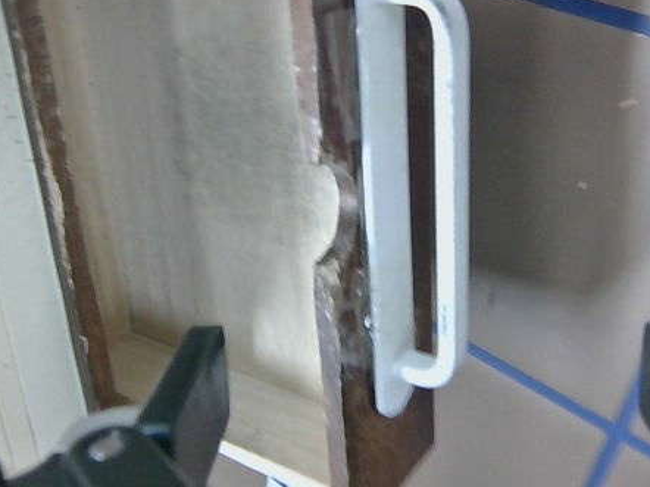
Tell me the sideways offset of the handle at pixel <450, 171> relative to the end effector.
1.1 centimeters to the right
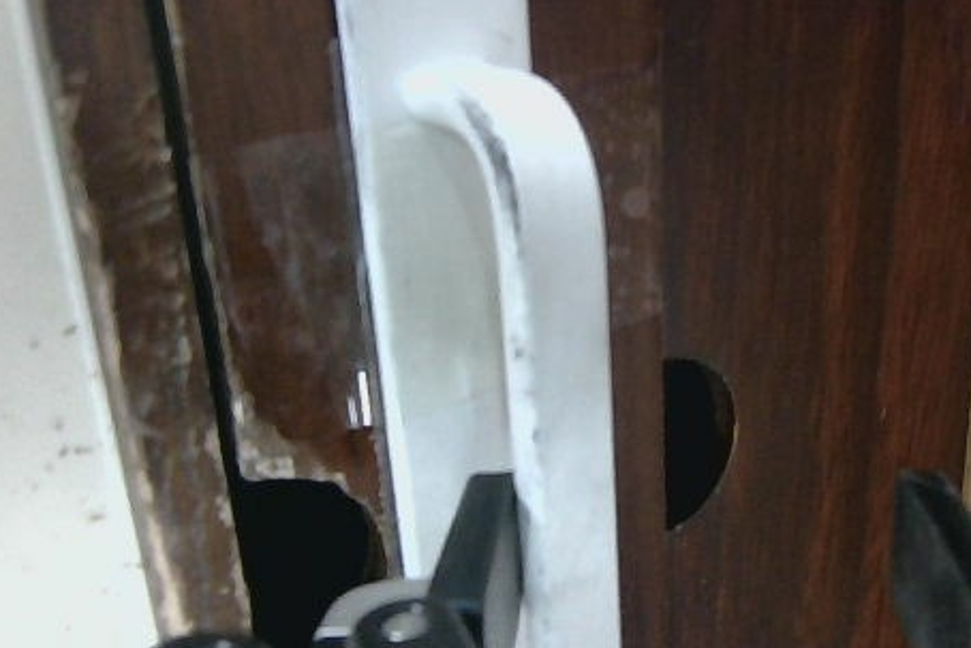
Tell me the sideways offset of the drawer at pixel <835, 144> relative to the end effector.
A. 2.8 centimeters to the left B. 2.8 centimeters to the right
B
